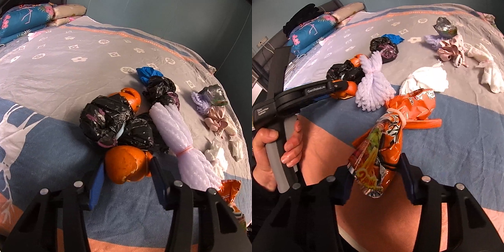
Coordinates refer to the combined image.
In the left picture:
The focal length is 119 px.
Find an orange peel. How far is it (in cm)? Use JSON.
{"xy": [126, 167], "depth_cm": 10.4}
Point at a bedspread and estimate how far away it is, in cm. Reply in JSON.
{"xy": [50, 81], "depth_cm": 19.5}
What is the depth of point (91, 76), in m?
0.239
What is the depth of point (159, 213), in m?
0.112
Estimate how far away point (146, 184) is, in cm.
13.1
